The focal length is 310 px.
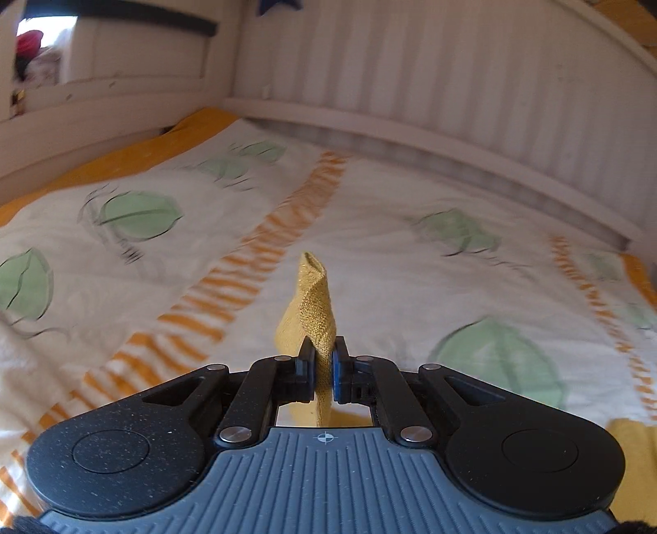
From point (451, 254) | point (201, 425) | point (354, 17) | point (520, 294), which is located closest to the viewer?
point (201, 425)

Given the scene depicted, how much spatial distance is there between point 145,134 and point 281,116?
48.9cm

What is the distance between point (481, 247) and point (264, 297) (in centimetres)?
58.2

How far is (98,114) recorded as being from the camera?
0.510 meters

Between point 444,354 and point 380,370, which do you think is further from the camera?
point 444,354

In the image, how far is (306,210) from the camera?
70.1 cm

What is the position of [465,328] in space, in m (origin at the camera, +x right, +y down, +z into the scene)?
(0.230, 0.089, 0.457)

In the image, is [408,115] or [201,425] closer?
[201,425]

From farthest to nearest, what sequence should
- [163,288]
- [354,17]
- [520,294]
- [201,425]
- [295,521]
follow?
[354,17] → [520,294] → [163,288] → [201,425] → [295,521]

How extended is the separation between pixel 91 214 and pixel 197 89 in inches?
27.89

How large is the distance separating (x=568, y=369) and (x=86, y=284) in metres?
0.753

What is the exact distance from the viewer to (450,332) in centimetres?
44.7

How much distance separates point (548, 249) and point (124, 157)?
1262 millimetres

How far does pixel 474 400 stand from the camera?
3.04 inches

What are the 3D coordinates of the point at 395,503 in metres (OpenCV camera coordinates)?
(0.012, 0.040, 0.041)

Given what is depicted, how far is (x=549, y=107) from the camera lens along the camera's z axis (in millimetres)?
746

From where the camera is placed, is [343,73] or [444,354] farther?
[343,73]

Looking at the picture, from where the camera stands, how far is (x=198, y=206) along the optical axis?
537 mm

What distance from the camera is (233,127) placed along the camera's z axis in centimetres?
88.7

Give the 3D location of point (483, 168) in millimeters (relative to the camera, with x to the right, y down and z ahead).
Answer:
(547, -366, 908)

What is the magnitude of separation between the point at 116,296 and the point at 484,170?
1114 millimetres

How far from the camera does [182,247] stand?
0.477m

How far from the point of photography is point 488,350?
42.0 centimetres
